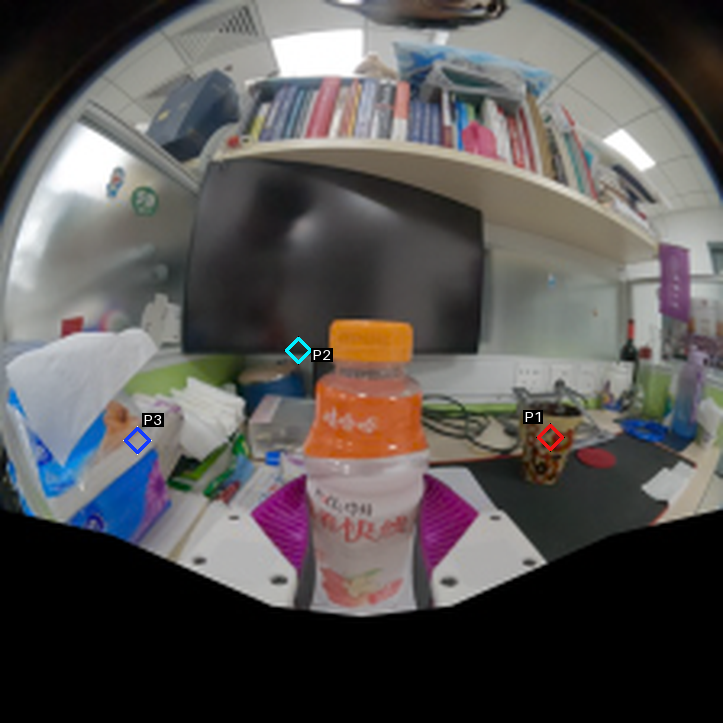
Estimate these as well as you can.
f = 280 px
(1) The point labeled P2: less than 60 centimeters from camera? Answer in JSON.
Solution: {"answer": true}
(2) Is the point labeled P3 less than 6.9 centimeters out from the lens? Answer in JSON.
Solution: {"answer": false}
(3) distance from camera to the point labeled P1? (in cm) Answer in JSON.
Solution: {"answer_cm": 29.3}
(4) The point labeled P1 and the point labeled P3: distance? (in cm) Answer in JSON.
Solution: {"answer_cm": 44.3}
